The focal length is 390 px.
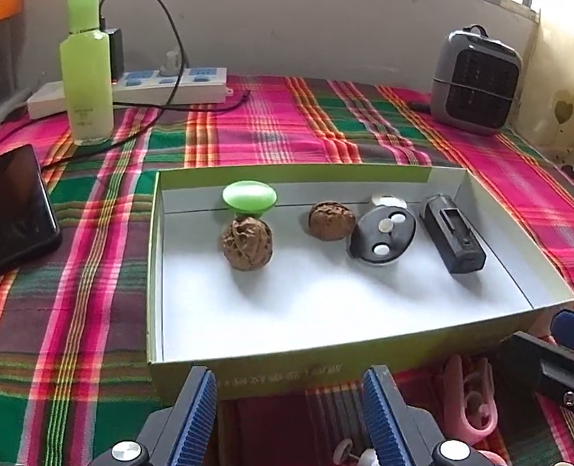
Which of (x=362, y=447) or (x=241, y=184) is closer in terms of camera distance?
(x=362, y=447)

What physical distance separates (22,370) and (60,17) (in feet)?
1.893

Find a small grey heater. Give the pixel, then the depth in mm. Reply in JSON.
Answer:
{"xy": [474, 83], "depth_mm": 426}

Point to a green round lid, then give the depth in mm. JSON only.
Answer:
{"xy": [249, 196], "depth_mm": 230}

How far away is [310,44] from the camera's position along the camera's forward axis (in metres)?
0.593

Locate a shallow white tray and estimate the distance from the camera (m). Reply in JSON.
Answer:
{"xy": [509, 253], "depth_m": 0.248}

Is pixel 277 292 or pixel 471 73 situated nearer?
pixel 277 292

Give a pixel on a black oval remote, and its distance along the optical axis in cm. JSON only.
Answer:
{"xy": [381, 234], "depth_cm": 23.8}

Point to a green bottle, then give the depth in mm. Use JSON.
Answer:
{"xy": [88, 71], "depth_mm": 297}

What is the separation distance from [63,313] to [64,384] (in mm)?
47

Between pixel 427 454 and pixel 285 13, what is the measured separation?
63.3 cm

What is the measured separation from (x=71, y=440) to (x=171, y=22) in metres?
0.565

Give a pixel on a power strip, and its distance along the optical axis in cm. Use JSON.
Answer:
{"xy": [163, 86], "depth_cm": 40.8}

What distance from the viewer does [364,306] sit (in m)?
0.213

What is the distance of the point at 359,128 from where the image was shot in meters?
0.417

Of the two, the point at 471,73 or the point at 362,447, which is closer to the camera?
the point at 362,447

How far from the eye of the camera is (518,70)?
407 mm

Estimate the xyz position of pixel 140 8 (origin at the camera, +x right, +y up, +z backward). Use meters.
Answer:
(-0.227, 0.360, -0.505)

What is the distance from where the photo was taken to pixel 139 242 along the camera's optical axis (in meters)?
0.236

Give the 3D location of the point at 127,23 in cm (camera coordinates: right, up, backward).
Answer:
(-24.9, 34.0, -51.4)

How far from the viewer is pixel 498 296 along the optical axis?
0.754 feet

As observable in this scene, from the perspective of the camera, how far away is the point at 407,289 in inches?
8.90

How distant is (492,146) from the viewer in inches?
17.75
